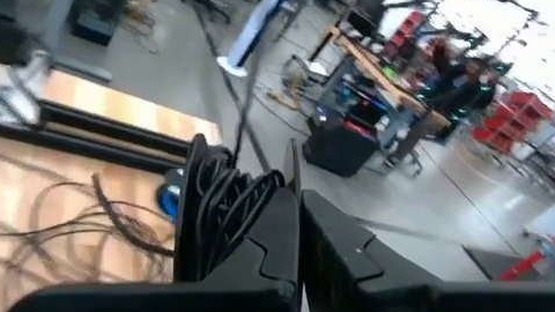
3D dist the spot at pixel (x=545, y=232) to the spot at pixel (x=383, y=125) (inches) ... 121
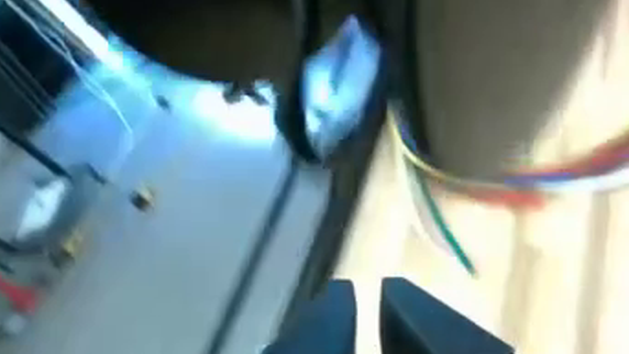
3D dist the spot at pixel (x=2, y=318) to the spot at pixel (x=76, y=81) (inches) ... 73
